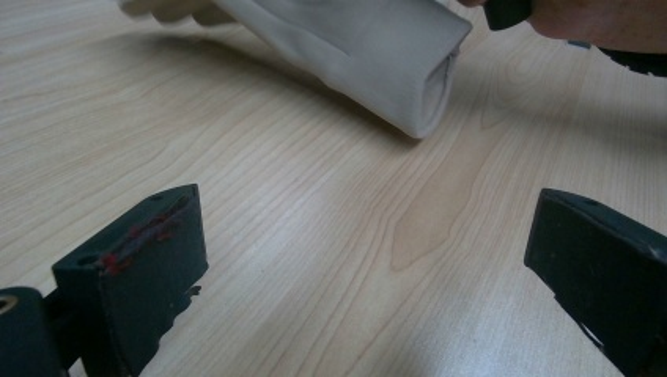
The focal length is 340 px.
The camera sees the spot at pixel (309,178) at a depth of 172 millimeters.
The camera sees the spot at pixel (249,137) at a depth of 189 millimeters.
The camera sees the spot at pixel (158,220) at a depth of 72 millimeters.
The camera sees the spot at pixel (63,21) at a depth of 262 millimeters.
